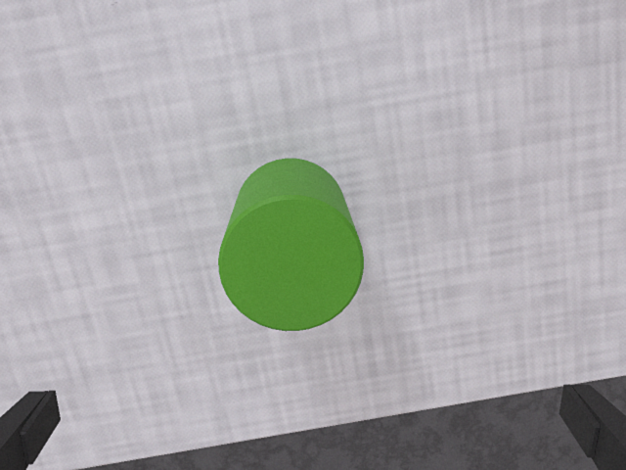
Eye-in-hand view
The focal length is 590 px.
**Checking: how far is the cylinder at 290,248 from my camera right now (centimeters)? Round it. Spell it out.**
sixteen centimetres

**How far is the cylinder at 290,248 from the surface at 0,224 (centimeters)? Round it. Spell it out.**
twelve centimetres

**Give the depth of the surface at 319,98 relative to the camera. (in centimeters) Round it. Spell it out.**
twenty centimetres

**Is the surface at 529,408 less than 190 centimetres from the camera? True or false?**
true

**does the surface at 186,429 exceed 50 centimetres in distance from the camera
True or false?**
false

